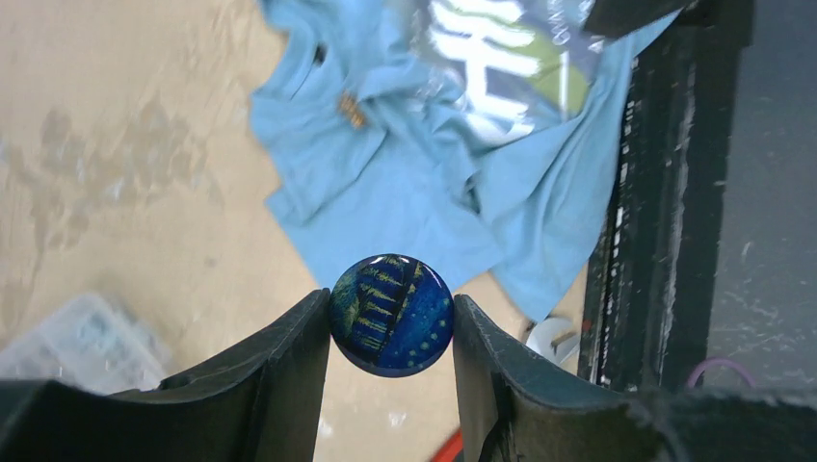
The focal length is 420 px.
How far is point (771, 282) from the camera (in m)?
0.434
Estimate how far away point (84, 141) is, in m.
0.377
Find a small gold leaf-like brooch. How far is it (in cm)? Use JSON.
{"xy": [350, 110], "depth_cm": 36.7}
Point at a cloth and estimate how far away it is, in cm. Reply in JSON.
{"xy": [401, 185], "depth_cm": 40.1}
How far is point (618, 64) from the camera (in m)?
0.406
